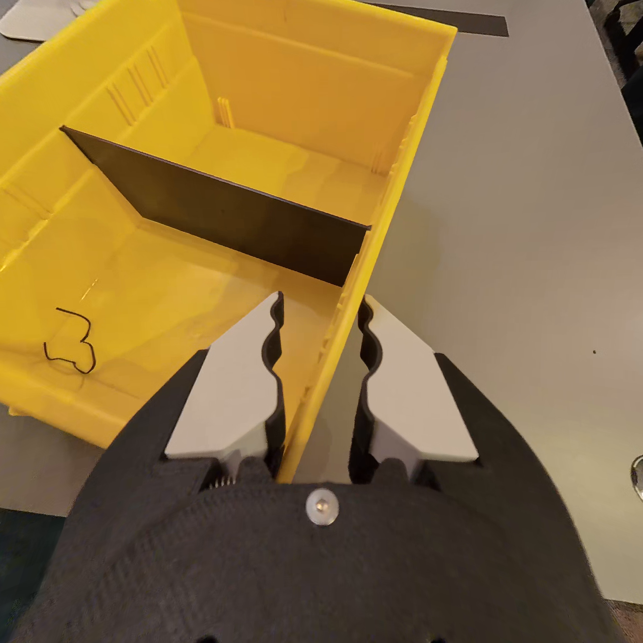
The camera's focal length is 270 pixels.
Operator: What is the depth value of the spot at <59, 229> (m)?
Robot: 0.179
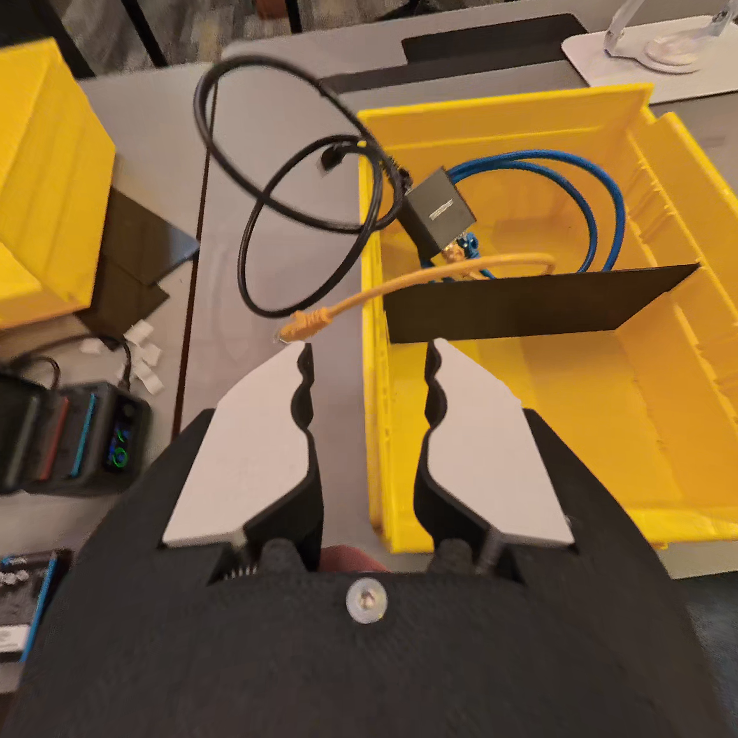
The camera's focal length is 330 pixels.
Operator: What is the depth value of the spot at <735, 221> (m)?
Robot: 0.186
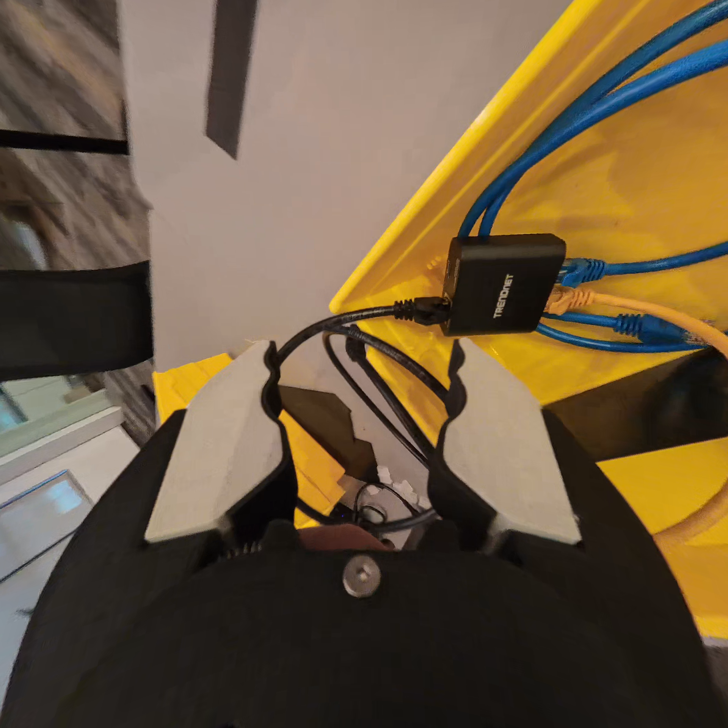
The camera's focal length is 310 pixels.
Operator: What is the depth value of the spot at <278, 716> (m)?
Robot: 0.037
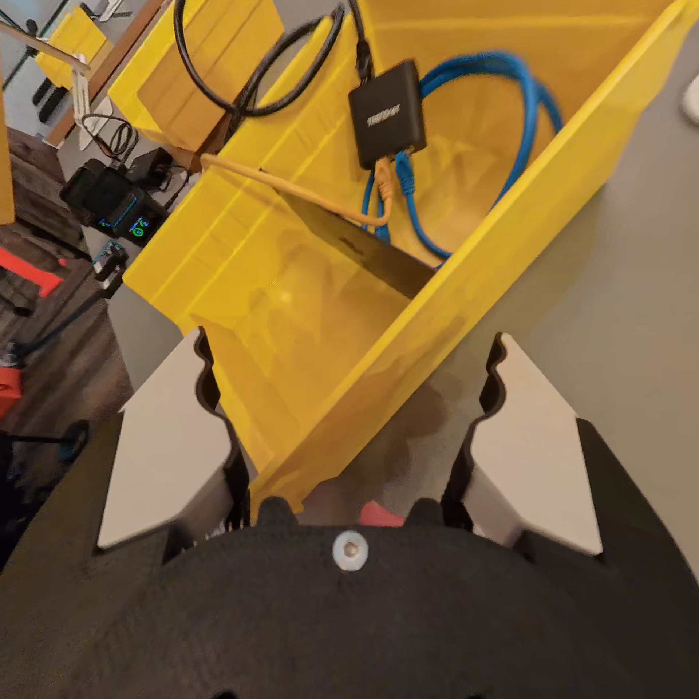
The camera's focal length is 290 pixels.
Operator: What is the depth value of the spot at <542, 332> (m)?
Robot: 0.178
